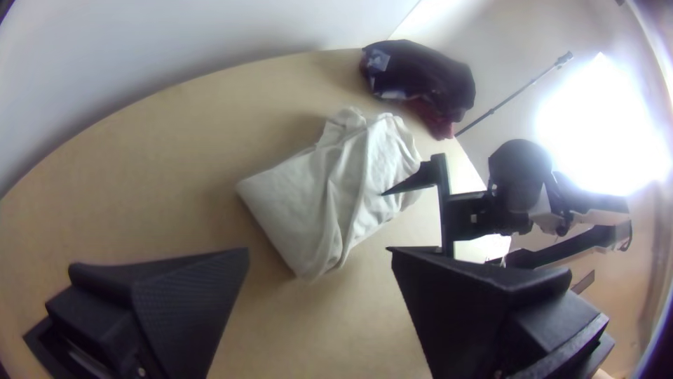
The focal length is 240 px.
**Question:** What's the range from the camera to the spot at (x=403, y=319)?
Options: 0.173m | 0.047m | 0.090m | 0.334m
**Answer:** 0.334m

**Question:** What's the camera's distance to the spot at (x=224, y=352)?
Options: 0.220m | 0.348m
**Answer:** 0.220m

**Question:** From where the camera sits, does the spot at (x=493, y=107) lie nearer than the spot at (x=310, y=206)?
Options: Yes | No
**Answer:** No

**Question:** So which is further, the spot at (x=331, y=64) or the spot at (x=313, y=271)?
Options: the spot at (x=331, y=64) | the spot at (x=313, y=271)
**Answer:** the spot at (x=331, y=64)

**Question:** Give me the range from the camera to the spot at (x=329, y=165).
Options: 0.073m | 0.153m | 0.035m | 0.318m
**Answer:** 0.318m

